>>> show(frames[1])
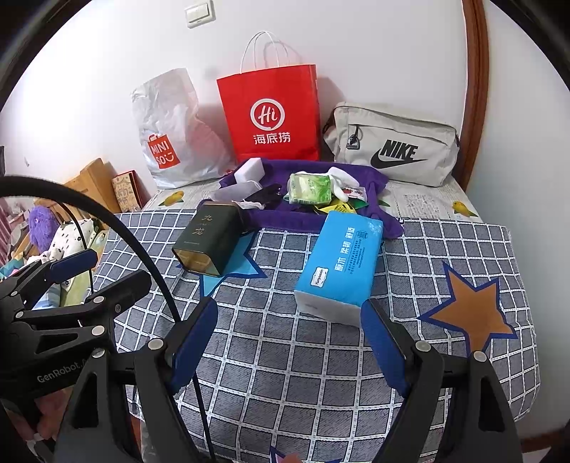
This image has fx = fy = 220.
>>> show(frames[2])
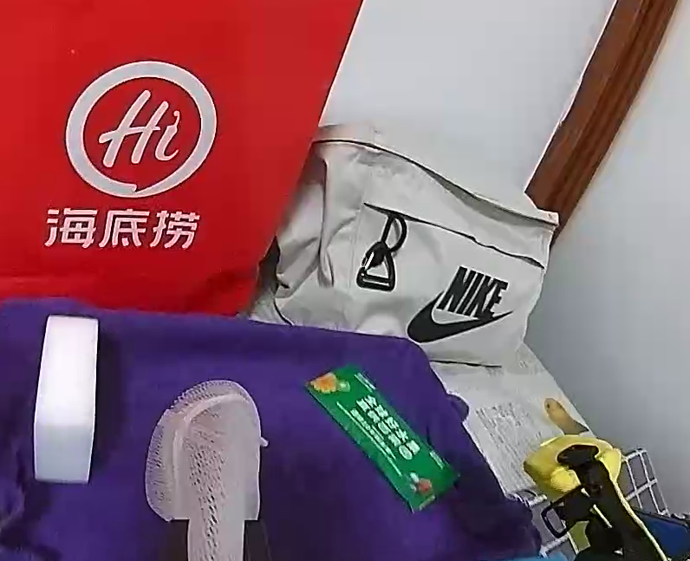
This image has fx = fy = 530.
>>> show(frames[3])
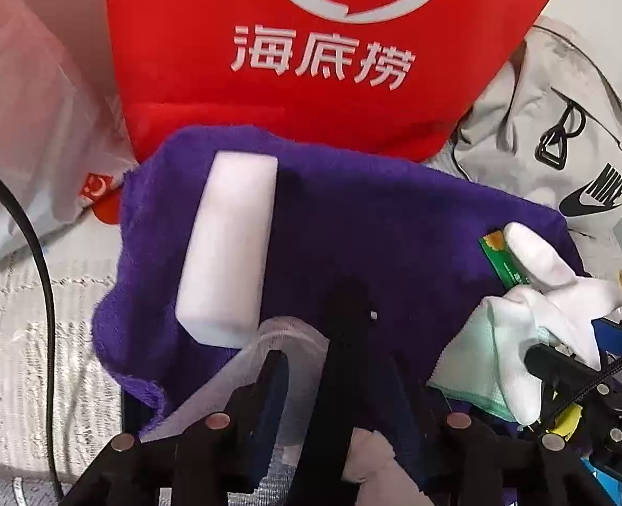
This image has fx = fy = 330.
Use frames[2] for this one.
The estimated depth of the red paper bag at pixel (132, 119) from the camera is 269 mm.
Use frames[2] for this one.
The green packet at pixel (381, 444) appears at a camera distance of 371 mm.
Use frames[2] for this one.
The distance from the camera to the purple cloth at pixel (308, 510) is 302 mm.
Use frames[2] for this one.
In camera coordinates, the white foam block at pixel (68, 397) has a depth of 227 mm.
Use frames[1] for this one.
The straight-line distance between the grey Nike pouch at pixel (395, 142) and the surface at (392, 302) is 372 mm.
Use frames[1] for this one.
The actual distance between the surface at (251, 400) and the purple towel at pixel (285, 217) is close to 292 mm.
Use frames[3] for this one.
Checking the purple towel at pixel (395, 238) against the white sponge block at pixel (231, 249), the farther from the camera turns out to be the purple towel.
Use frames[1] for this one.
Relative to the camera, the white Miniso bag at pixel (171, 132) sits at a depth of 429 mm.
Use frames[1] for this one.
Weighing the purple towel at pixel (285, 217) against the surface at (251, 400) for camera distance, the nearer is the surface at (251, 400).
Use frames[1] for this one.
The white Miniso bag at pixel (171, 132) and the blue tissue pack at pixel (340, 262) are 484 mm apart.
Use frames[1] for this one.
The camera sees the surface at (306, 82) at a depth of 397 mm.
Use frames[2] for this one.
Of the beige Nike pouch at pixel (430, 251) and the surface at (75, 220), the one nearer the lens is the surface at (75, 220).
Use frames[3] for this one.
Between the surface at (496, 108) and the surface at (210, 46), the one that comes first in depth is the surface at (210, 46).
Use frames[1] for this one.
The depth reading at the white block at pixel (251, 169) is 484 mm.
